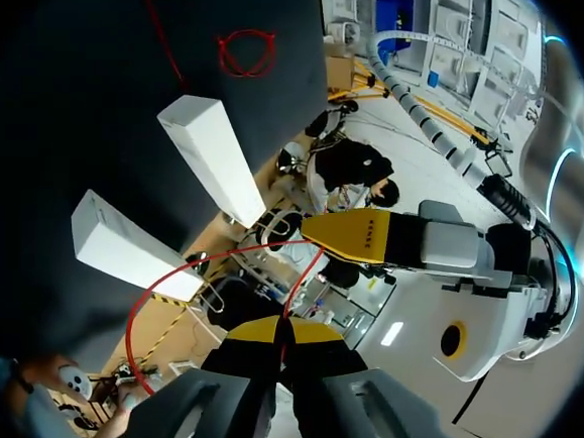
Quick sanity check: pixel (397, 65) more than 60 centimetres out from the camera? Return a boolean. true
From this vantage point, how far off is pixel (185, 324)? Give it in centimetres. Depth: 198.3 centimetres.
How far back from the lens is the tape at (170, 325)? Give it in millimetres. It's 1772 millimetres away.
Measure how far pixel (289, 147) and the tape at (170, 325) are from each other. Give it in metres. approx 2.227 metres
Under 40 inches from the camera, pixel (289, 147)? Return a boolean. false
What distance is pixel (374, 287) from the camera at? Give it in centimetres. It's roughly 542.8 centimetres from the lens.
